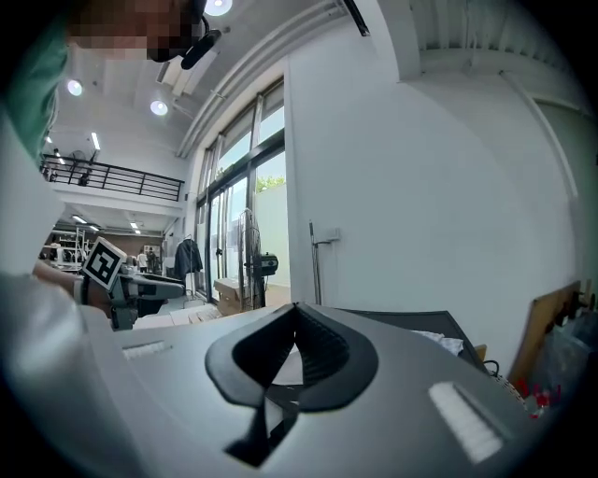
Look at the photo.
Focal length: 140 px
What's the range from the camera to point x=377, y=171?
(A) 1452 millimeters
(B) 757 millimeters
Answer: B
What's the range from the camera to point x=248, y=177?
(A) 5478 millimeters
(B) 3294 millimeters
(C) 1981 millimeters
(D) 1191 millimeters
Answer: C
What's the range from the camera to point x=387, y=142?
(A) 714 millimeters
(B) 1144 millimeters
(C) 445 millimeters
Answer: A
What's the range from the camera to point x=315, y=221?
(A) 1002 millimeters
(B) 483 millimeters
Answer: A
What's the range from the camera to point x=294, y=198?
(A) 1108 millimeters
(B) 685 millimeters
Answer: A
